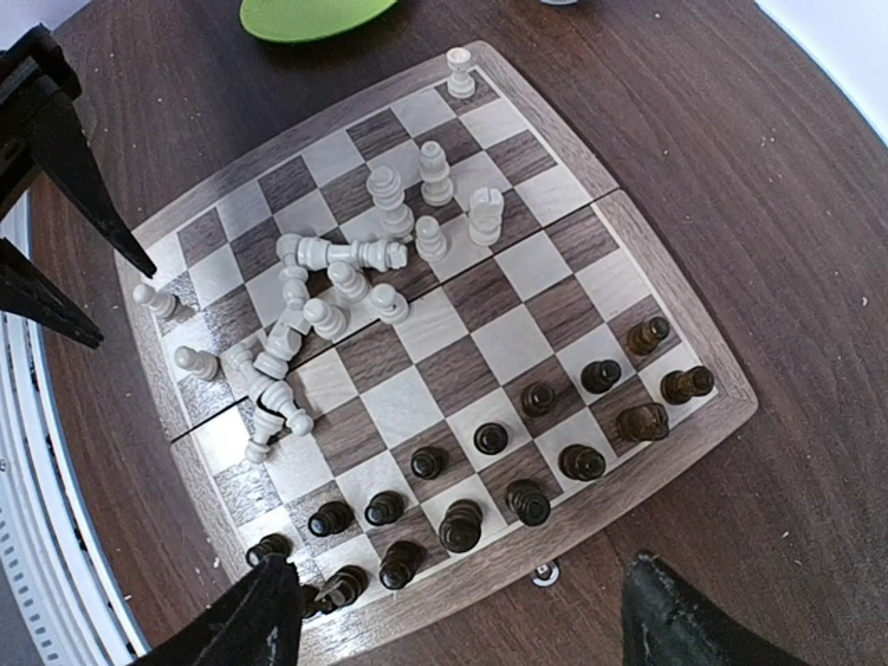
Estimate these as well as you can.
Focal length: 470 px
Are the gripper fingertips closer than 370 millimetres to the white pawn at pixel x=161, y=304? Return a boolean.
True

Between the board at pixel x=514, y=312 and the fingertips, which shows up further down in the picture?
In the picture, the fingertips appear further down.

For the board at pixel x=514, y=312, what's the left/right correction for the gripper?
It comes to 29 millimetres right.

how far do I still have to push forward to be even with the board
151 millimetres or so.

